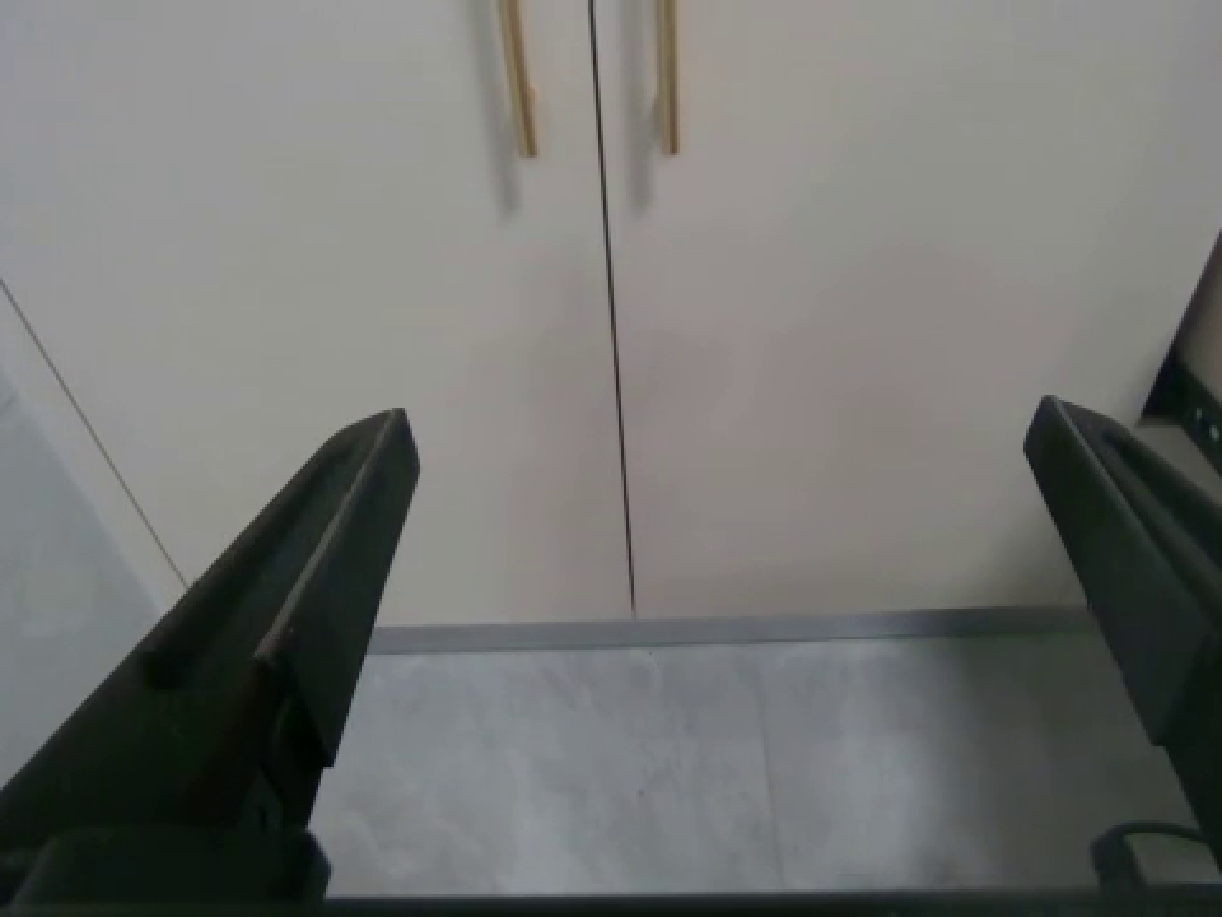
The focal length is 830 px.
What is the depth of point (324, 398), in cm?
59.7
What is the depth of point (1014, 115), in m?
0.480
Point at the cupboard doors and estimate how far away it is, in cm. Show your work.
Pixel: (874, 304)
Opposite edges: (617, 308), (1182, 308)
Span in the image = 1182 - 617 = 565 px
True span ~ 39.0 cm
Depth = focal length * true span / span in the image = 830 * 39.0 / 565 = 57.3 cm
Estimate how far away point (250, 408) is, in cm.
60.2
